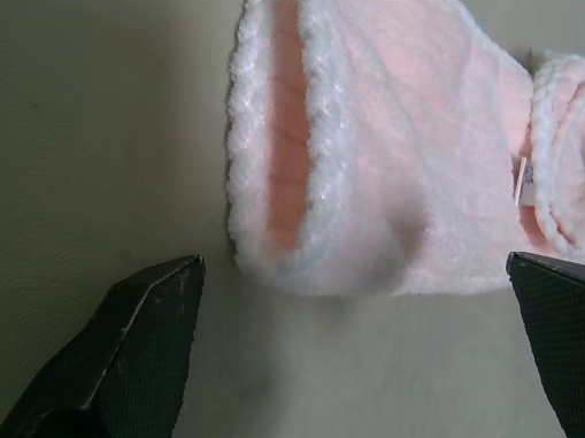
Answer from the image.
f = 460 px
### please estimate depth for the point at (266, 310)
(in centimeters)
About 11 cm.

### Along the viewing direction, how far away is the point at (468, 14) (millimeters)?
164 mm.

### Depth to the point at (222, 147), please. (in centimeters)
It's 10 cm away.

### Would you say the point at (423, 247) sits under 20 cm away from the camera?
yes

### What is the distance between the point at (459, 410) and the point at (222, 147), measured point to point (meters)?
Just about 0.14 m.

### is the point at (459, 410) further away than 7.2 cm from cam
yes

